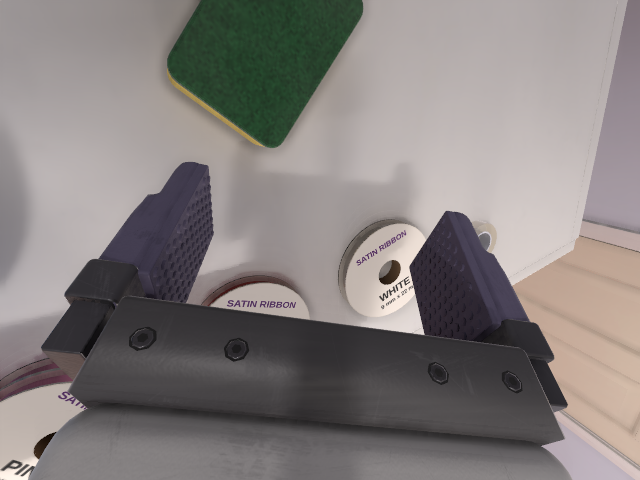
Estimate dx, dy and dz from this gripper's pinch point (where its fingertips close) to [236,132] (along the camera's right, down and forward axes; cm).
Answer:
(-5.3, -5.9, 5.4)

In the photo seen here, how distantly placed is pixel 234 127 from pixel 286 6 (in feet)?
0.21

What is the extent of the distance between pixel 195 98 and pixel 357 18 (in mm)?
97

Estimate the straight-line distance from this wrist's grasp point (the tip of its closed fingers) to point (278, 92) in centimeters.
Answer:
7.9

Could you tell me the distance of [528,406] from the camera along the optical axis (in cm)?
6.4

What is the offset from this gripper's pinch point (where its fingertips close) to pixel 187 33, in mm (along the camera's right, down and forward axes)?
(-60, -84, 2)

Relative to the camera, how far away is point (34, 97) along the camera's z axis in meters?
0.14

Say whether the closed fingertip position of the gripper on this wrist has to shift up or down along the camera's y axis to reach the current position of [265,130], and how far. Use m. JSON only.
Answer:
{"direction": "up", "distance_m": 0.051}

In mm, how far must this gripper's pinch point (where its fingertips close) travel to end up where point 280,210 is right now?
90

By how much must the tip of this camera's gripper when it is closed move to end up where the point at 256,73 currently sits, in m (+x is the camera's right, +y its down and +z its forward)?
(-0.033, -0.076, 0.019)

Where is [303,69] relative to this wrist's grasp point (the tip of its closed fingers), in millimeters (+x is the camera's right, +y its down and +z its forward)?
(-10, -83, 28)

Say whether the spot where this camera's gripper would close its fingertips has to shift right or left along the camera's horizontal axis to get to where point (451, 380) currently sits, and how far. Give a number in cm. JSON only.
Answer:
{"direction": "right", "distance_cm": 2.7}

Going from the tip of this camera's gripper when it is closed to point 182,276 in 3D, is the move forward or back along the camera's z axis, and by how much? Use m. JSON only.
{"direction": "back", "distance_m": 0.031}

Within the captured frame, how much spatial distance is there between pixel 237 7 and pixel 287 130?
0.190 feet

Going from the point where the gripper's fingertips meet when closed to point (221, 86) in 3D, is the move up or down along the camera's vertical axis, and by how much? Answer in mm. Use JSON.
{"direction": "up", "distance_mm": 67}

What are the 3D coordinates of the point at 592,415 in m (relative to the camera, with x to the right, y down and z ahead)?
(1.009, 0.650, 1.111)

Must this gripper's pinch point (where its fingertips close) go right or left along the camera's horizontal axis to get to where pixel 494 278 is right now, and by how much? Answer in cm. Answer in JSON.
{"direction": "right", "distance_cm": 5.6}

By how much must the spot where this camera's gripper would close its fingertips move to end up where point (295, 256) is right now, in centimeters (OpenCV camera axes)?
(-2.0, 2.0, 10.2)

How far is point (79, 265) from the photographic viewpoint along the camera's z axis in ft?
0.57

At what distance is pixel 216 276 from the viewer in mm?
211
